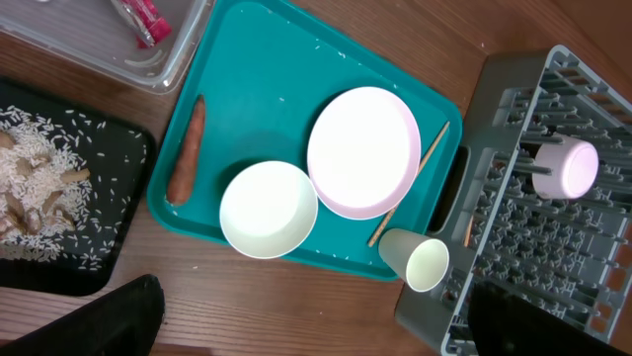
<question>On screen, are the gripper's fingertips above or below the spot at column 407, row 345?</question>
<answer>above</answer>
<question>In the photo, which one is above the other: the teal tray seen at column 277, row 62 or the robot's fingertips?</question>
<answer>the teal tray seen at column 277, row 62</answer>
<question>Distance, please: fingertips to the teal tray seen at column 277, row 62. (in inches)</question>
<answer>approx 14.0in</answer>
